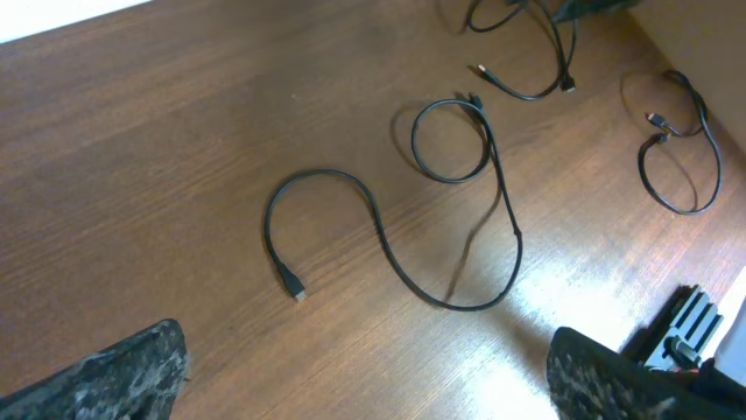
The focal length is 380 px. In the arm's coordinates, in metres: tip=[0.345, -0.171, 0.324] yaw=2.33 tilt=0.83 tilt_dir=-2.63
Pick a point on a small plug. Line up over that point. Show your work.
Small plug: pixel (294, 286)
Where the gripper would land: (290, 344)
Error right in the image ≈ -0.001 m
Error up in the image ≈ 0.060 m
Image right, in the arm's axes = (cos(yaw), sin(yaw)) = (cos(2.33), sin(2.33)) = (-0.688, 0.725)
Image up, in the arm's axes = (-sin(yaw), cos(yaw)) = (-0.725, -0.688)
Move = error right * image right + error up * image up = -0.001 * (-0.688, 0.725) + 0.060 * (-0.725, -0.688) = (-0.043, -0.042) m
Target = tip + move = (0.345, -0.171) + (-0.043, -0.042) = (0.302, -0.213) m
Distance to move = sqrt((-0.043)^2 + (-0.042)^2) = 0.060 m
Lined up already (within 0.02 m)? 0.060 >= 0.02, so no
